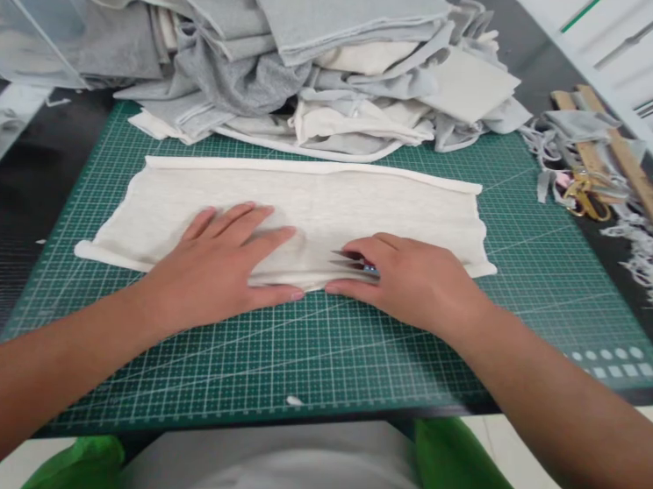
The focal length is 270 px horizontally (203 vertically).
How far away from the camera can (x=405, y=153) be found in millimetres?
373

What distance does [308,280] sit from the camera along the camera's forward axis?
0.896 feet

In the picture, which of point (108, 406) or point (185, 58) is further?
point (185, 58)

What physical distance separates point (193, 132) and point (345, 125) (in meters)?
0.19

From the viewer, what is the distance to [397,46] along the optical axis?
0.27 meters

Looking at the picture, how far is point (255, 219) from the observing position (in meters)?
0.27

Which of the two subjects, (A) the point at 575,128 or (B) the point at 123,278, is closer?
(B) the point at 123,278

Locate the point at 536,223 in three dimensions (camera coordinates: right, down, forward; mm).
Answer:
(272, -39, 373)

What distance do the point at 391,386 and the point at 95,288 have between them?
0.28 m

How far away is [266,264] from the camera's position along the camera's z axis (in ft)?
0.89

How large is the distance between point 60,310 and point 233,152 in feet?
0.89

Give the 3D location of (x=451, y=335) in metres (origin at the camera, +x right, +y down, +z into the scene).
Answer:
(0.092, 0.087, 0.224)

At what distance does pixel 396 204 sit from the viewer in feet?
1.08

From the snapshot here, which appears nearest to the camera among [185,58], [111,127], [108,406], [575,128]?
[108,406]

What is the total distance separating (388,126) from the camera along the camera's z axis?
0.33 m

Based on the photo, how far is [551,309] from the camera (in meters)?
0.33

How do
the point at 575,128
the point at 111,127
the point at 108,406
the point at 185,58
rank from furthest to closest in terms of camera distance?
the point at 575,128 → the point at 111,127 → the point at 185,58 → the point at 108,406

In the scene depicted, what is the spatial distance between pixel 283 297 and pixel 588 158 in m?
0.55

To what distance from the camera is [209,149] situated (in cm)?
30.8

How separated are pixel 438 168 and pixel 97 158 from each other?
16.96 inches

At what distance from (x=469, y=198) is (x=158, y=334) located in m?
0.38

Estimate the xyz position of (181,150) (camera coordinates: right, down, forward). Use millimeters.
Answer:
(-178, -152, 299)
